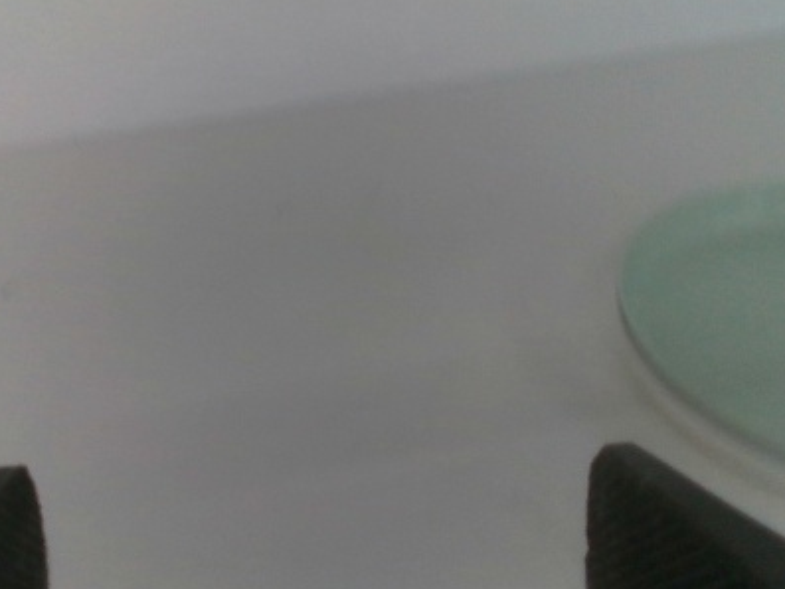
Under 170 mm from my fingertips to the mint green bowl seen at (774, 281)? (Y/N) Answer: N
